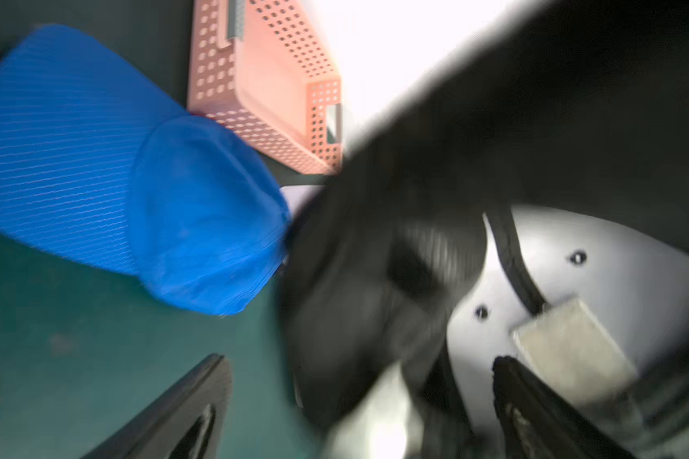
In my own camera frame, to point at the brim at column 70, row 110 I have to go up.
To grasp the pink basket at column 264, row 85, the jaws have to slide left.
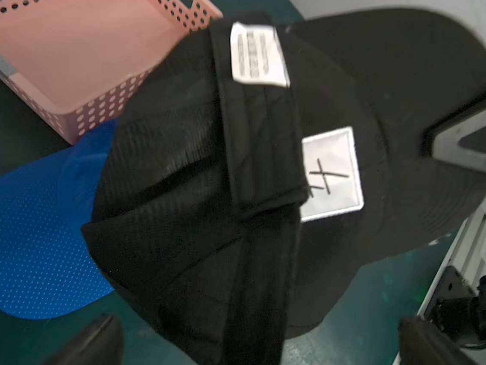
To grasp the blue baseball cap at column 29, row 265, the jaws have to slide left.
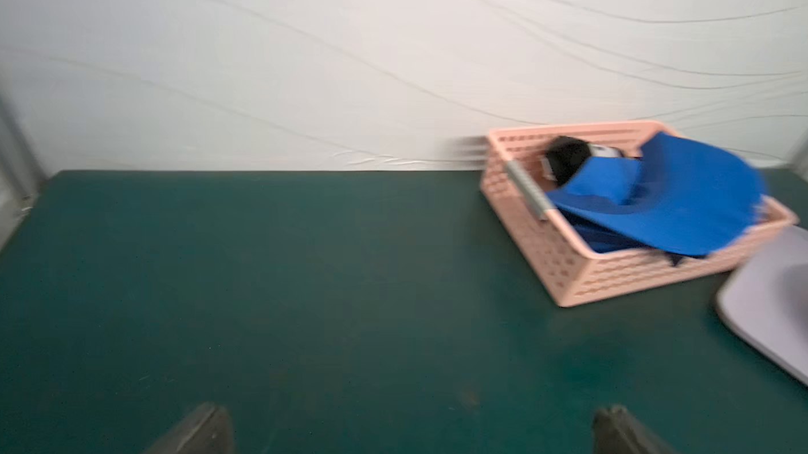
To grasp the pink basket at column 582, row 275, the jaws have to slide right.
